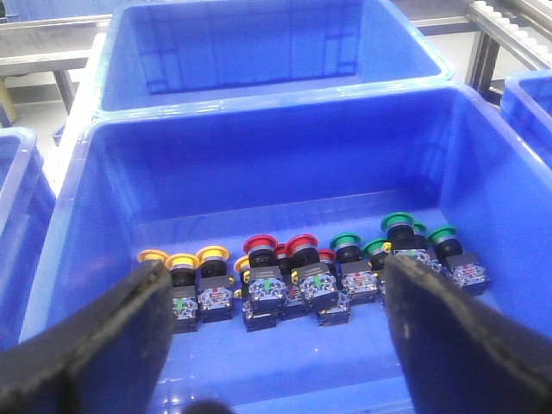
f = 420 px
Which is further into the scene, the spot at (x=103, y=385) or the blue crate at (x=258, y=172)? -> The blue crate at (x=258, y=172)
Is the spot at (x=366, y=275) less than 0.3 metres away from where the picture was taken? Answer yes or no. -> No
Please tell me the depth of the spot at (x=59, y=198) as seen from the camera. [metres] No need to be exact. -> Approx. 0.36 metres
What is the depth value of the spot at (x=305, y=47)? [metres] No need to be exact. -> Approx. 0.76 metres
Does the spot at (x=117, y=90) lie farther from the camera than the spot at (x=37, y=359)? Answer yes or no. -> Yes
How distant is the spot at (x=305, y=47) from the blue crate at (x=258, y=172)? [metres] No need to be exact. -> Approx. 0.34 metres
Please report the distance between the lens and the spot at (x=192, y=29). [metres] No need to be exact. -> Approx. 0.71 metres
